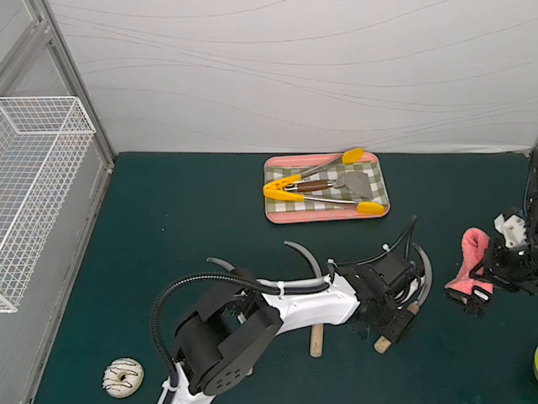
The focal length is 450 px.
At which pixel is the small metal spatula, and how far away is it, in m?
(359, 183), 1.167 m
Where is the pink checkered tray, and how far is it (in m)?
(313, 186), 1.134 m
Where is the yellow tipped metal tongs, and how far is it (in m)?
(275, 189), 1.116 m
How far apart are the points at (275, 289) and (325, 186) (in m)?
0.600
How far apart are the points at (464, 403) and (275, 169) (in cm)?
69.0
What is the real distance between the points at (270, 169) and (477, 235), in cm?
56.2
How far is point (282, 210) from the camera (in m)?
1.100
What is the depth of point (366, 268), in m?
0.756
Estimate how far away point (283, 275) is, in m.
0.995
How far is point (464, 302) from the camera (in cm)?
82.6
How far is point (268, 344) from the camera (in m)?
0.520
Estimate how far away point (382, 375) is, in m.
0.858
